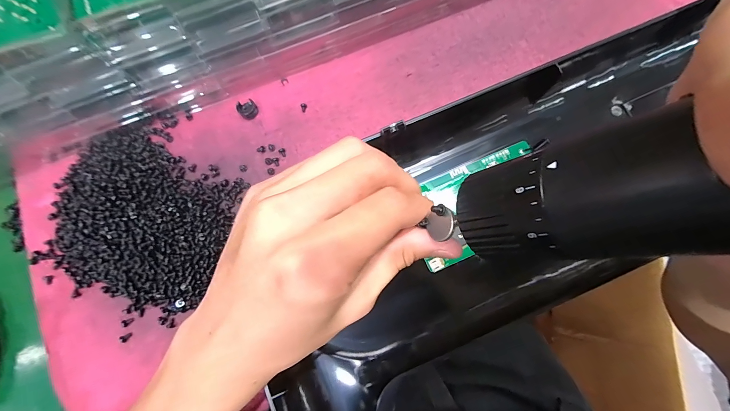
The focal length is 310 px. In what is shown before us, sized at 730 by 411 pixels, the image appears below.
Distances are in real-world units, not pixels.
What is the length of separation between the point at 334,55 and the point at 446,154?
126mm

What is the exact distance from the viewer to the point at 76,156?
9.42 inches

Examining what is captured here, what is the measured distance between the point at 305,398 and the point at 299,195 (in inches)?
5.75

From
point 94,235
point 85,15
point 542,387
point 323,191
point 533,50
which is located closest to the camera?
point 323,191

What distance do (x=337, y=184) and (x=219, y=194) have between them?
0.486 feet

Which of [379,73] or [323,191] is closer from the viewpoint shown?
[323,191]

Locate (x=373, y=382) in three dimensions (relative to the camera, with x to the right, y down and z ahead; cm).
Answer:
(0.6, 11.5, 20.1)

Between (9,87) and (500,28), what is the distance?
344 millimetres

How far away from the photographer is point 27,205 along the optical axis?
0.763 ft

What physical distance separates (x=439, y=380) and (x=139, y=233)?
1.093ft

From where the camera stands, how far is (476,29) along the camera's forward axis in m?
0.264

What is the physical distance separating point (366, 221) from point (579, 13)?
0.290 meters

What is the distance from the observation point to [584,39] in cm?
26.0

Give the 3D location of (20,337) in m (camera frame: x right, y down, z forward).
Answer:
(-0.267, 0.102, 0.239)

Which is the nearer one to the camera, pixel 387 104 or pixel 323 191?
pixel 323 191

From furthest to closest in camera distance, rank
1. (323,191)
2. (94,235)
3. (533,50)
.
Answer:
(533,50)
(94,235)
(323,191)

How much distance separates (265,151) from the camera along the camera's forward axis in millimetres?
241

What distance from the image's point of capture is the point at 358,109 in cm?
24.8

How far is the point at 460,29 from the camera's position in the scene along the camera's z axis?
26.4cm

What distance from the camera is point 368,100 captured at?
0.249 meters

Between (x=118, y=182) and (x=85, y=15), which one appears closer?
(x=85, y=15)

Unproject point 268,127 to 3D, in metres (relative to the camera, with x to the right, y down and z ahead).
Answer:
(-0.077, -0.062, 0.246)

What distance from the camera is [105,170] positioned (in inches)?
8.83
